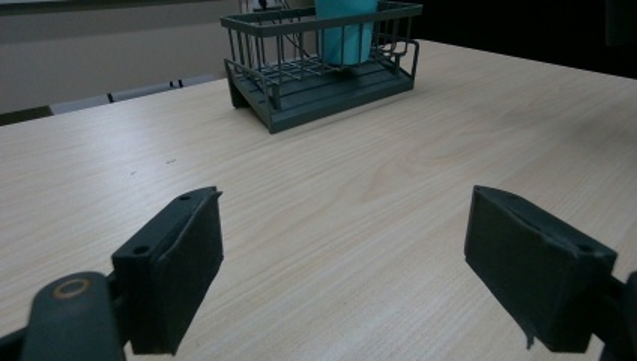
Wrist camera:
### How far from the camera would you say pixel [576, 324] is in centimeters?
Roughly 6.6 centimeters

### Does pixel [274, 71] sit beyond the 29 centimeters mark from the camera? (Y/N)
Y

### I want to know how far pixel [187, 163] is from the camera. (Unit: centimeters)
Roughly 30.1 centimeters

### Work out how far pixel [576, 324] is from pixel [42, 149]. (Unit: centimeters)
Roughly 42.0 centimeters

